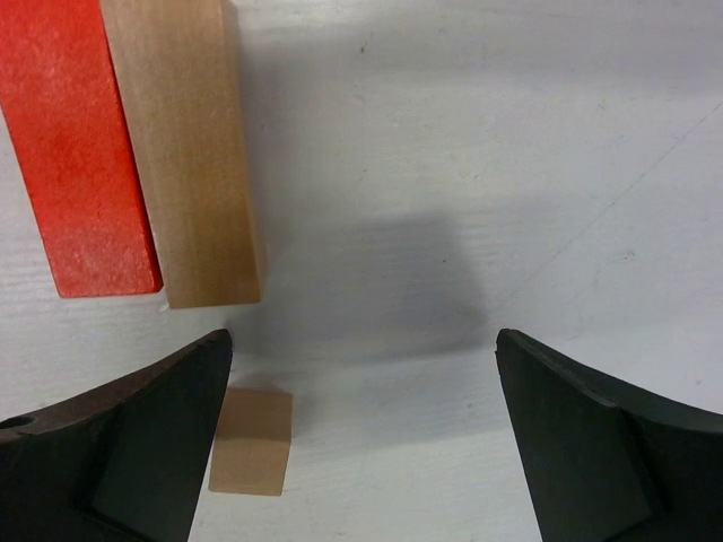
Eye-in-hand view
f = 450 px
To approach the plain brown bar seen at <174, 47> from the side away from the red block seen at <59, 90>, do I come in from the left or right, in the camera view?
right

In the camera's view, shifting the gripper which way, right or left, would widen the sideways gap to the red block seen at <59, 90>?
right

